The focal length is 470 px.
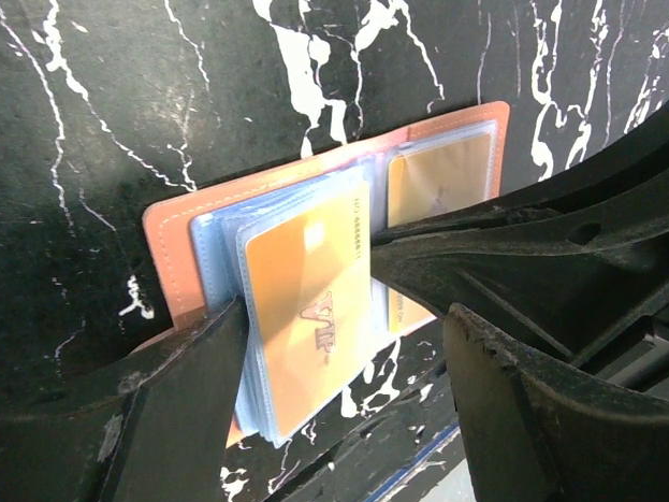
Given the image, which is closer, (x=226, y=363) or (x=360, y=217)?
(x=226, y=363)

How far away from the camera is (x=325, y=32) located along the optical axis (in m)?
0.140

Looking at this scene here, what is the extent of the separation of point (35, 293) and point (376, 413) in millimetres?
187

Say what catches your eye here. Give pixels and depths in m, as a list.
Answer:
- gold credit card (305, 302): 0.160 m

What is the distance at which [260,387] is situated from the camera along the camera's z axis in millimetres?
162

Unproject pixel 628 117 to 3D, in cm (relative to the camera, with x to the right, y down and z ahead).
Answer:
(20.0, -9.0, 30.7)

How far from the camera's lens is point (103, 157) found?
0.116 meters

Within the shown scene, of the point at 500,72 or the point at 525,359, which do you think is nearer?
the point at 525,359

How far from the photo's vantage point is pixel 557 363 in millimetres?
93

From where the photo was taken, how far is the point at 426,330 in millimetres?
249

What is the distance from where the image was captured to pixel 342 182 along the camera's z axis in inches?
6.19

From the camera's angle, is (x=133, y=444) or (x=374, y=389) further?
(x=374, y=389)

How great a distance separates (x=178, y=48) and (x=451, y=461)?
1.118 feet

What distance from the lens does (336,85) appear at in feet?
0.494

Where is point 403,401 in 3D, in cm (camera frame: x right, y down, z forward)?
(4.0, 8.8, 26.9)

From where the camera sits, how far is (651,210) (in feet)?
0.379
